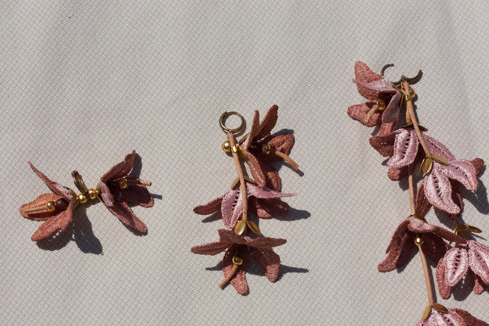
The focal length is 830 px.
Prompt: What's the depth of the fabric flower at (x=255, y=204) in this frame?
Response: 40.4 cm

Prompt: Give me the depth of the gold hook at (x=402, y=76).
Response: 42.5 cm

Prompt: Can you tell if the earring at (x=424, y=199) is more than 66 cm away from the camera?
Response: no

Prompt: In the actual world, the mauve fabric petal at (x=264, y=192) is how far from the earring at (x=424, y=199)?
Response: 7.6 cm

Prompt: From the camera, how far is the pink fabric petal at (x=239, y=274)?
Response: 39.2 cm

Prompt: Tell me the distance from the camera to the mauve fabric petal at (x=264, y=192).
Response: 39.1 cm

